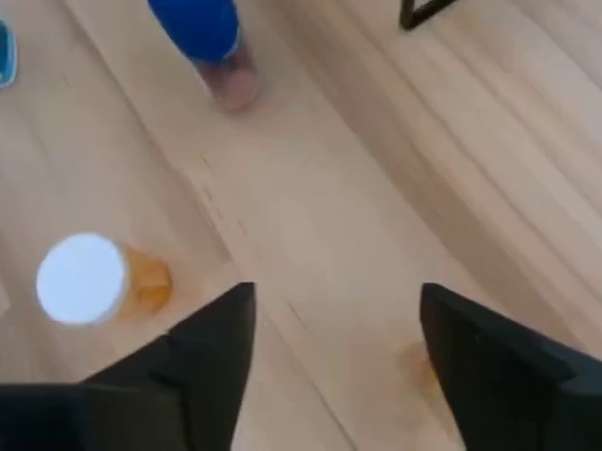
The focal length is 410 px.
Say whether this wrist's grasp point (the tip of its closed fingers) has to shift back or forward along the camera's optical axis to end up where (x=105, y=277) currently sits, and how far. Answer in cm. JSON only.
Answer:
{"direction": "forward", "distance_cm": 8.5}

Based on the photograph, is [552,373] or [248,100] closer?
[552,373]

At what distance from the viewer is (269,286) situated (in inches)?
9.97

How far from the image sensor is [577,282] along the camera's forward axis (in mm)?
237

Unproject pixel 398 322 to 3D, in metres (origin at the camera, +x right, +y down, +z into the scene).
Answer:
(0.058, 0.058, 0.242)

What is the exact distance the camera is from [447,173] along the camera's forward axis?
257 mm

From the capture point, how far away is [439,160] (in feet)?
0.852

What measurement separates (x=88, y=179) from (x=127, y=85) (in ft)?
0.242

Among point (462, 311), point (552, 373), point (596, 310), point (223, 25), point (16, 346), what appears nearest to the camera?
point (552, 373)

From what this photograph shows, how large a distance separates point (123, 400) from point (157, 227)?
0.239 m

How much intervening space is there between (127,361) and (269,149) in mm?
220

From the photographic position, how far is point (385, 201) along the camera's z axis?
257mm

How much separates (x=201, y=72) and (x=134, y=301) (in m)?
0.131

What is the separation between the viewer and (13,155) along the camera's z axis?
0.956ft

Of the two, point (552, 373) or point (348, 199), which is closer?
point (552, 373)

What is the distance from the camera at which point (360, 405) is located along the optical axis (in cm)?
23.4

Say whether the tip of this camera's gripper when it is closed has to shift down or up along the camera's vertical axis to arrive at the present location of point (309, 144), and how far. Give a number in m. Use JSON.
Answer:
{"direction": "up", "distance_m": 0.073}

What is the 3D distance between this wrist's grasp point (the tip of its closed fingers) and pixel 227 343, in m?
0.041

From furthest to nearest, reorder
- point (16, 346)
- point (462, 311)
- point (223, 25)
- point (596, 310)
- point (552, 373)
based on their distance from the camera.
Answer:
point (16, 346), point (596, 310), point (223, 25), point (462, 311), point (552, 373)

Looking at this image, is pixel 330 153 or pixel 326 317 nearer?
pixel 326 317

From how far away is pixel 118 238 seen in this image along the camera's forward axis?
10.62 inches

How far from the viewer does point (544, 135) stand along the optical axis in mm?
257

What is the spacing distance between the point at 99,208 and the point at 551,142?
299 millimetres

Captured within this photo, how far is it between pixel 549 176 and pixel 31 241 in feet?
1.121

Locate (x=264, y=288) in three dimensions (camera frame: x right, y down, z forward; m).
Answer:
(-0.023, 0.039, 0.253)

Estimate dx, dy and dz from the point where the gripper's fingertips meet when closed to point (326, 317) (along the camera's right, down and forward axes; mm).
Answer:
(4, 37, 137)

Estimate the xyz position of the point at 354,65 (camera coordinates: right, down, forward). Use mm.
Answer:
(37, -110, 279)
